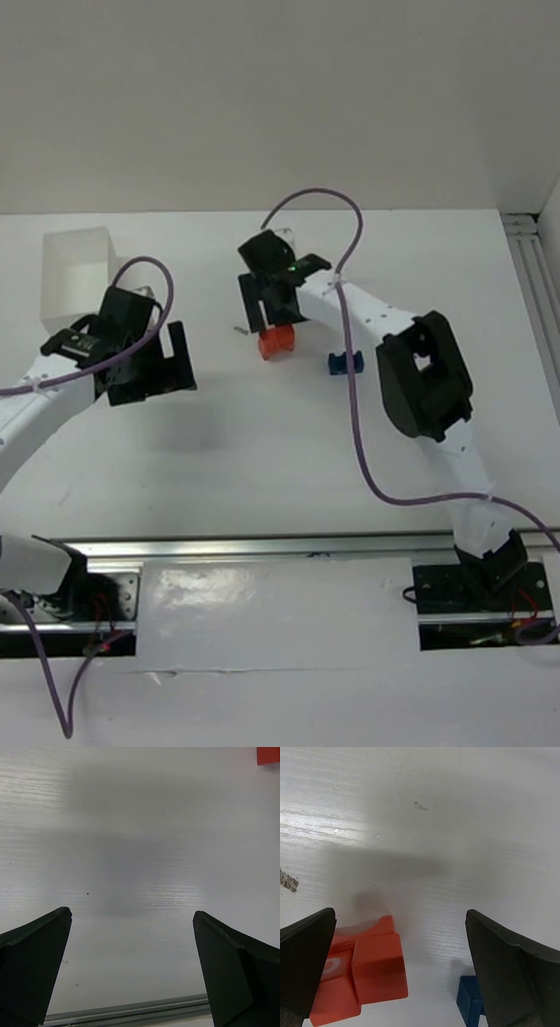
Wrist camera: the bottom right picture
Query: In order to align with the red-orange blocks @ (x=367, y=974), should the arm translate left or right?
Result: Left.
Query: Tell me whether the blue block @ (x=470, y=1001) is left or right of the end effector.
Result: Right.
Query: I'd like the distance from the camera to the red-orange blocks @ (x=367, y=974). I need it in centimetres. Round it.
Result: About 13 centimeters.
